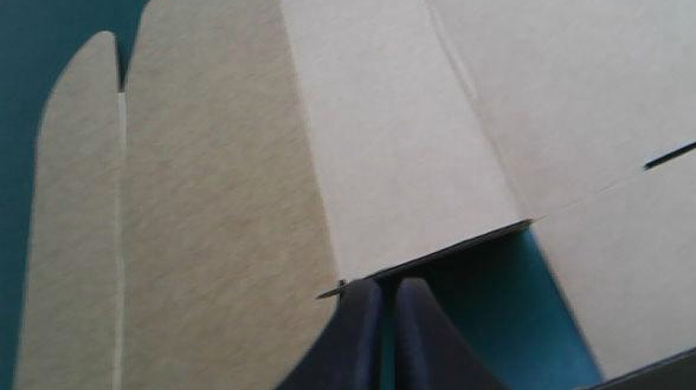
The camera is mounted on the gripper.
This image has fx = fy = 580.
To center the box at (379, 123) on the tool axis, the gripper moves 0.1 centimeters left and 2.8 centimeters down.
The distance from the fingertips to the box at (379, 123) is 24.1 centimeters.
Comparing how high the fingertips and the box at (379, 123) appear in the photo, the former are lower.
